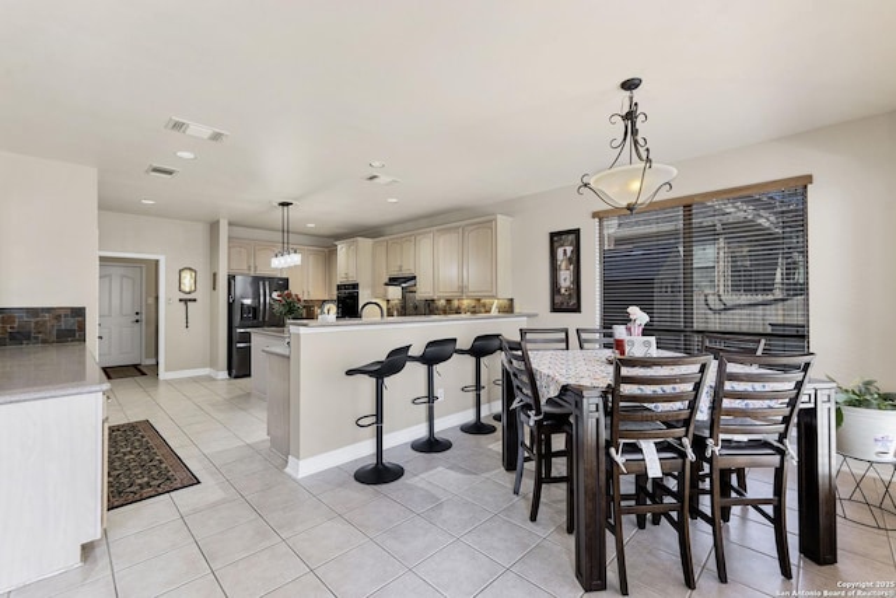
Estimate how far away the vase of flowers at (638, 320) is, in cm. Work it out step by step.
Opposite edges: (636, 305), (636, 336)
True size ≈ 19.9 cm
Size in pixels = 336 - 305 = 31 px
Focal length ≈ 410 px
Depth = focal length × true size / size in pixels = 410 × 19.9 / 31 = 263.2 cm
